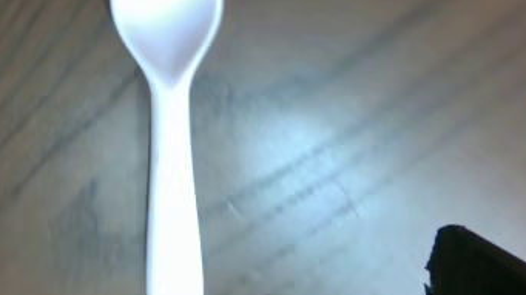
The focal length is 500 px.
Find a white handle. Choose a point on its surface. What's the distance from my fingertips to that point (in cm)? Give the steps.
Where the fingertips would meet: pixel (190, 259), depth ≈ 9.5 cm
White handle: pixel (173, 252), depth ≈ 18.2 cm
Forward = object depth − fingertip depth = 18.2 − 9.5 = 8.7 cm
Right of the fingertips ≈ -0.6 cm
Down from the fingertips ≈ 3.0 cm
Straight-line distance = √(forward² + right² + down²) = √(8.7² + (-0.6)² + 3.0²) = 9.2 cm
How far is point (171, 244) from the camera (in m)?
0.181
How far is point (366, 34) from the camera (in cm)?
16.5
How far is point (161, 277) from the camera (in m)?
0.188
